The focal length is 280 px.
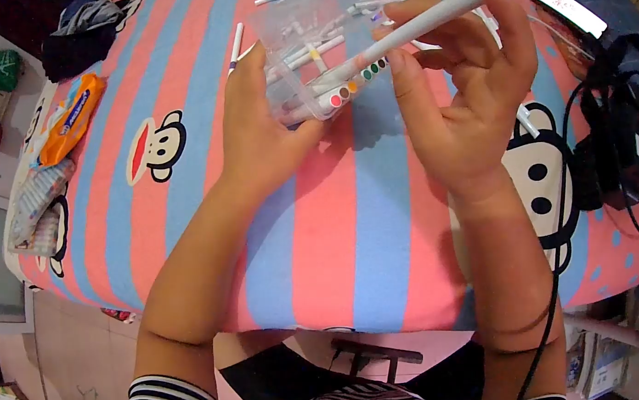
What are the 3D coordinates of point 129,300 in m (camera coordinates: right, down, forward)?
(-0.262, 0.138, 0.310)

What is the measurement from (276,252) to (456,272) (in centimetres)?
18.6

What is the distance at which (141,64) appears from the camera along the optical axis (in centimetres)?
40.0

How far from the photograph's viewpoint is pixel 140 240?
0.31 metres

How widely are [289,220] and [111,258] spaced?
272 millimetres

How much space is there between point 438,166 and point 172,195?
0.30m

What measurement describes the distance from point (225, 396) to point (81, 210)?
432mm

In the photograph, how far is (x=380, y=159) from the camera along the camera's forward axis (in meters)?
0.28

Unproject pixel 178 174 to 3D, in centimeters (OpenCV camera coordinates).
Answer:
(-17.6, -3.5, 32.4)

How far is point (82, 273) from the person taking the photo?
33.3cm

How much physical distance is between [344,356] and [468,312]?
644mm

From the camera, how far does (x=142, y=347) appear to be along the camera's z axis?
235mm

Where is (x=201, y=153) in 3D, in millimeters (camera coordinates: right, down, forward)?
(-145, -59, 329)

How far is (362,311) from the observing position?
271 mm

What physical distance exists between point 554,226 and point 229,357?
55.2 cm

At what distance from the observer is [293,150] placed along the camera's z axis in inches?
9.10

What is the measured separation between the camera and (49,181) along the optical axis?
0.34 m

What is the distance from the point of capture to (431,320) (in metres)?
0.27
